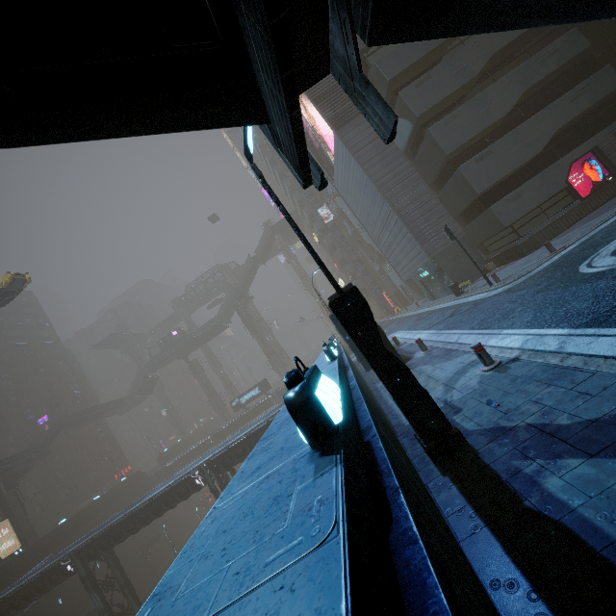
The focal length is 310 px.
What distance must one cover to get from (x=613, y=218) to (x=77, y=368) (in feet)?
290

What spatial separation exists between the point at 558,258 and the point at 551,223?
22.6ft

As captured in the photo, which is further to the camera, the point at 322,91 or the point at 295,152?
the point at 322,91

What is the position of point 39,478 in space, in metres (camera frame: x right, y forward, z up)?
(-43.13, 49.56, -27.49)

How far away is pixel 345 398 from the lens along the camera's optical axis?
11.7 ft

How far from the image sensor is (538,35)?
19.7m

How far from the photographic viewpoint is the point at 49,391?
59.2m

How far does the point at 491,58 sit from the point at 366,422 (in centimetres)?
2518

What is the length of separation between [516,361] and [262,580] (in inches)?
272

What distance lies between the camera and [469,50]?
18.8 m

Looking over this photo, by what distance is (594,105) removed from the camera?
59.6ft

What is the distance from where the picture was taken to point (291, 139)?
3654 millimetres

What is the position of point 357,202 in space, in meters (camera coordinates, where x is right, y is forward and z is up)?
(4.65, 28.89, 9.89)

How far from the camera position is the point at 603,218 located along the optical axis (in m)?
14.1

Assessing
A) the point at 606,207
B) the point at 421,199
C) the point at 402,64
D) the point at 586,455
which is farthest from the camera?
the point at 421,199

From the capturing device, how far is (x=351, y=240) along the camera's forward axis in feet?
156

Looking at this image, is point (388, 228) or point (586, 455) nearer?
point (586, 455)

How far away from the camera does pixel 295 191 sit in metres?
52.2

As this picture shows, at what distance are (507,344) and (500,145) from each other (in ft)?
53.1

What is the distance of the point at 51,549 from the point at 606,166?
206ft

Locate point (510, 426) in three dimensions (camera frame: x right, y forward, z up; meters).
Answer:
(2.98, 4.53, -1.75)

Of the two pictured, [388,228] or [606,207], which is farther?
[388,228]

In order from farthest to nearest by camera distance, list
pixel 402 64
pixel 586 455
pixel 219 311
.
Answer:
pixel 219 311 → pixel 402 64 → pixel 586 455
